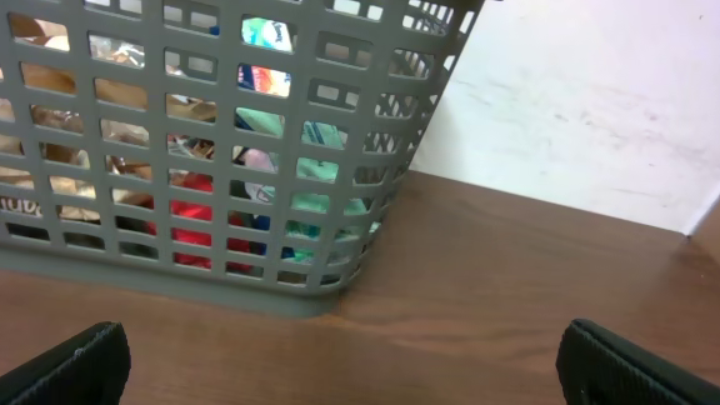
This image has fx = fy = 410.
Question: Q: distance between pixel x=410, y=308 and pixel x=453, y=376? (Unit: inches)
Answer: 2.8 inches.

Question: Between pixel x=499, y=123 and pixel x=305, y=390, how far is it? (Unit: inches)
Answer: 18.6 inches.

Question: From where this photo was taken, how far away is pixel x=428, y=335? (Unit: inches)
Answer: 13.5 inches.

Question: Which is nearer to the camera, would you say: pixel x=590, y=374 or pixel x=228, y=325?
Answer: Pixel x=590, y=374.

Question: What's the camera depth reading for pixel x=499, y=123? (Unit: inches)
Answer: 23.5 inches.

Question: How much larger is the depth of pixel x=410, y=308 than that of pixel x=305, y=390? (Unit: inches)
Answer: 3.8 inches.

